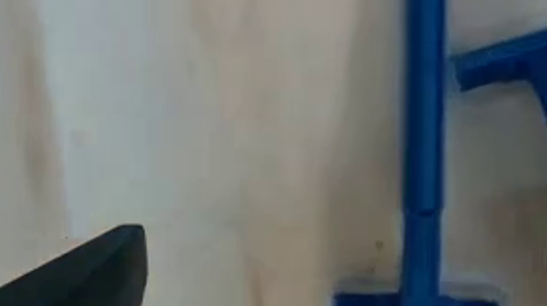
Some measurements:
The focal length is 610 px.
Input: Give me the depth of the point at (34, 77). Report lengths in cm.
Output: It's roughly 17.0 cm from the lens.
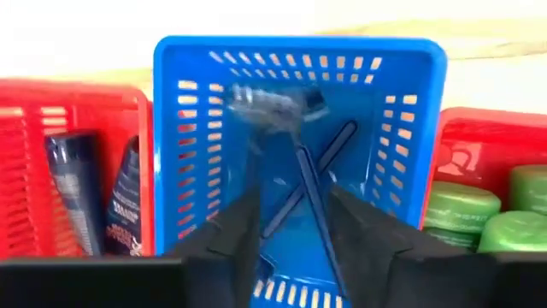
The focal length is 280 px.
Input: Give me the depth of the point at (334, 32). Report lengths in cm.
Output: It's roughly 15.1 cm from the lens.
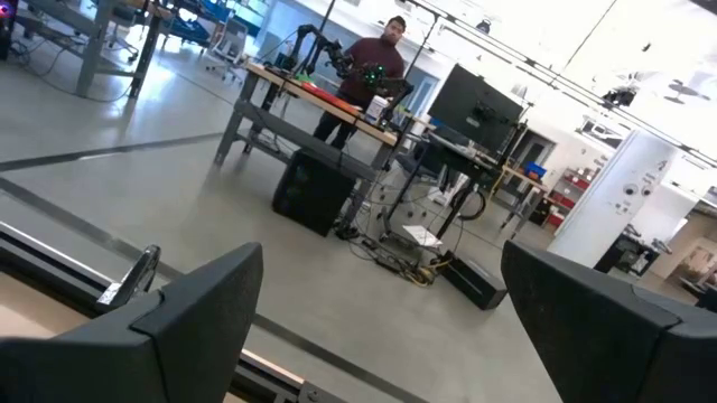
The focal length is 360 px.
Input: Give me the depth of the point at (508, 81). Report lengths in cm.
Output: It's roughly 378.5 cm from the lens.
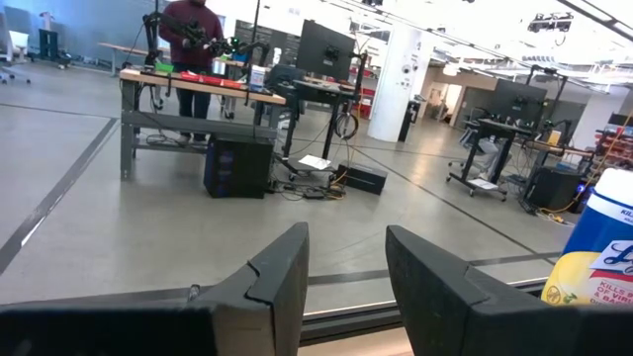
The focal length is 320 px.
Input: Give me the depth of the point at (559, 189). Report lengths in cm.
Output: It's roughly 342.2 cm from the lens.
